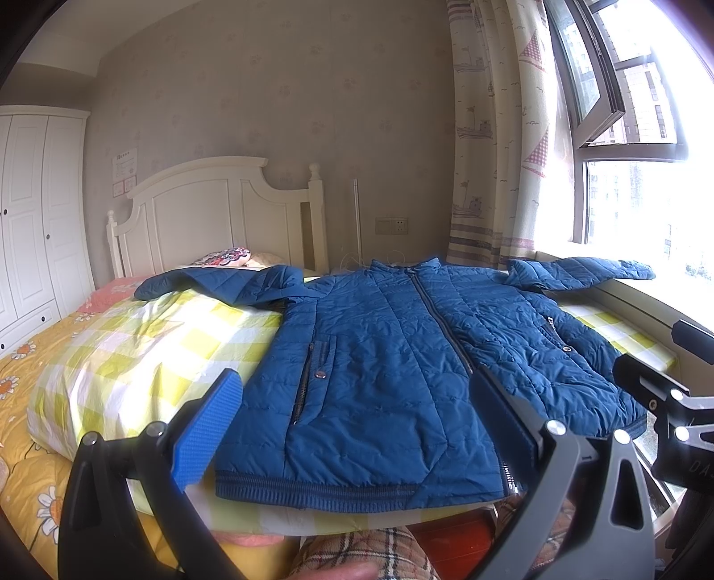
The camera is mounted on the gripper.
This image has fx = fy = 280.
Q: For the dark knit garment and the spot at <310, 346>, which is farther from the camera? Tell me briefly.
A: The camera can't see the dark knit garment from here.
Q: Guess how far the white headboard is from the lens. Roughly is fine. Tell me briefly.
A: It's 132 centimeters away.
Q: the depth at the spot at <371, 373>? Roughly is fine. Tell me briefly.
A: I'd say 30 centimeters.
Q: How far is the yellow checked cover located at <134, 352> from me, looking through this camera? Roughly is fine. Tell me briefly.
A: Roughly 31 centimeters from the viewpoint.
